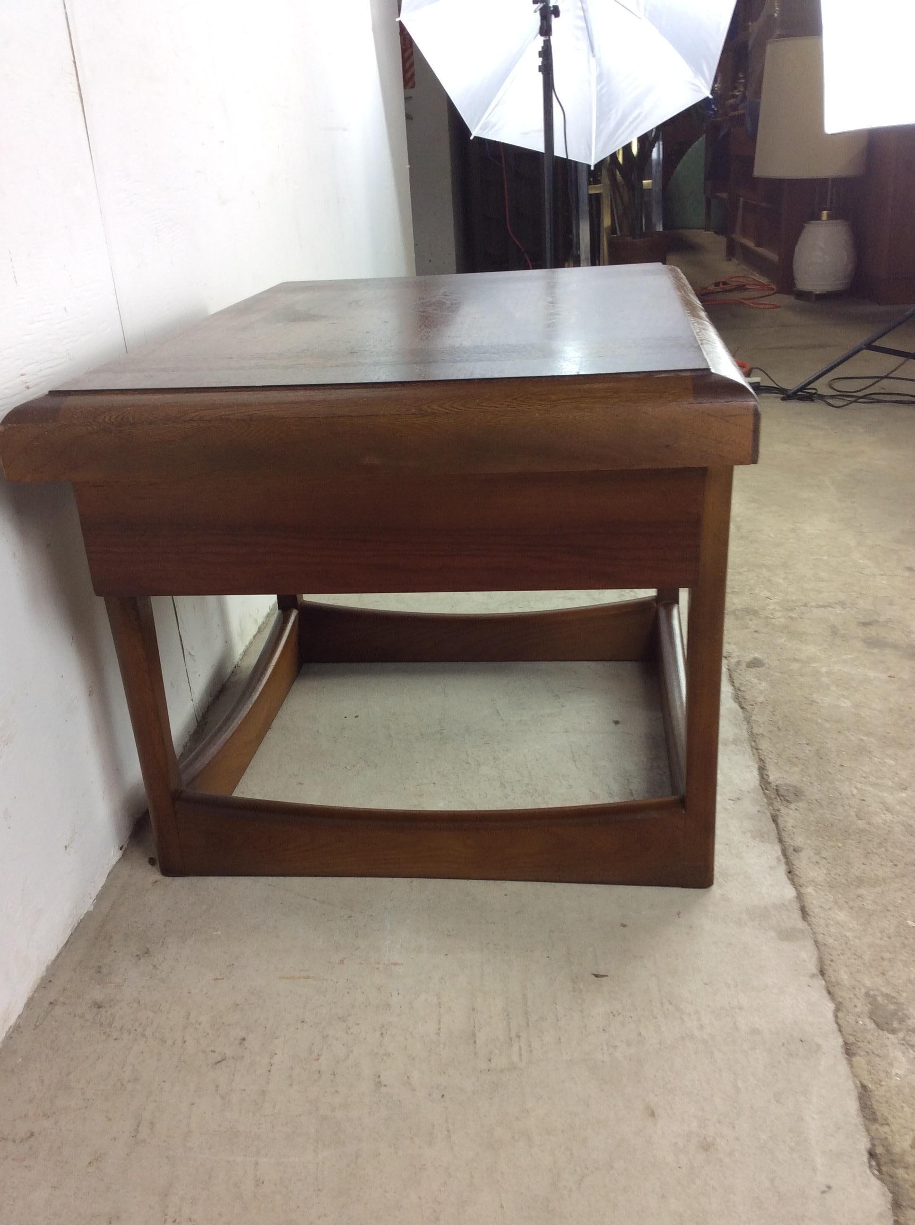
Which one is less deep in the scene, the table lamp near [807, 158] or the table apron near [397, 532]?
the table apron

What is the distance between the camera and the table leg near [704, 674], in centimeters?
It's about 115.3cm away.

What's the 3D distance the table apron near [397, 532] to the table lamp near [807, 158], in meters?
Around 2.394m.

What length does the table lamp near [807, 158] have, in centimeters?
Maybe 62.6cm.

